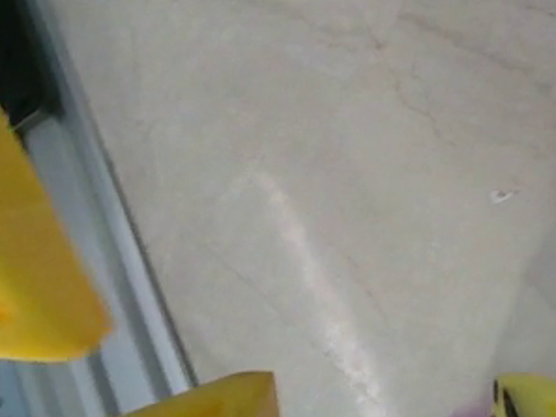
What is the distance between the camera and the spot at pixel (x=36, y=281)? 88 mm.
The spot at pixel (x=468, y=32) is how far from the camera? 310 mm.
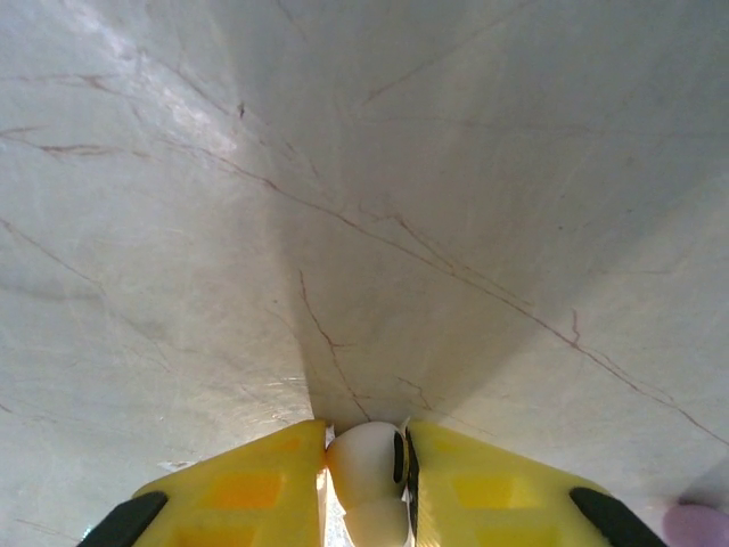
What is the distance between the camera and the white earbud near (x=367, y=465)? 83 mm.
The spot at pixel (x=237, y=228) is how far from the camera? 62 mm.
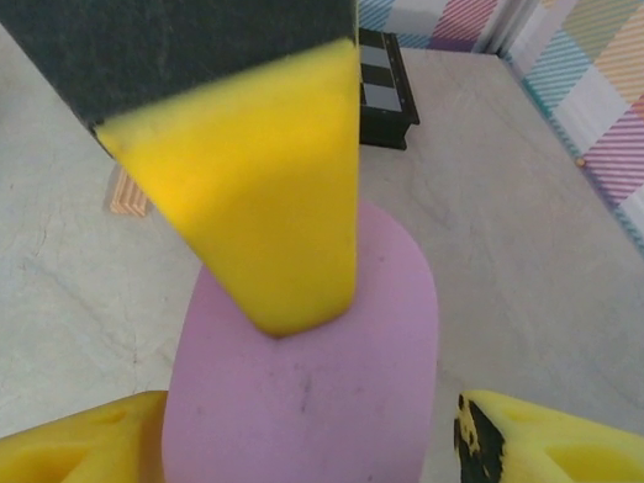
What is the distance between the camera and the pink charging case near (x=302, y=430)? 72 mm.
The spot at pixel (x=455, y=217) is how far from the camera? 526 mm.
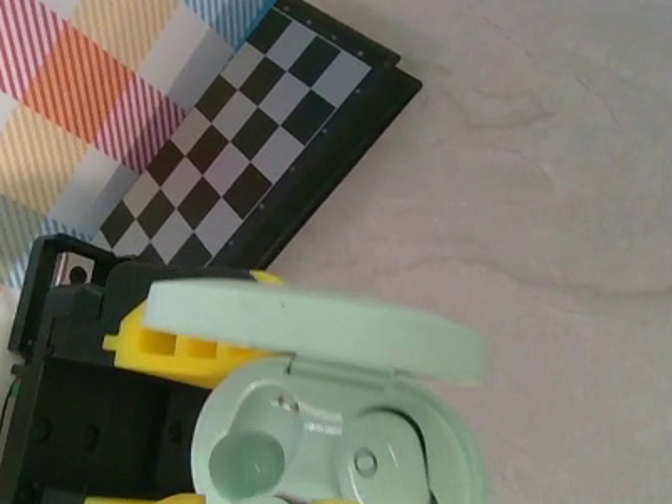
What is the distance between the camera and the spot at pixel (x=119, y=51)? 647 mm.
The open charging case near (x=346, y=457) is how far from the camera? 114 mm.
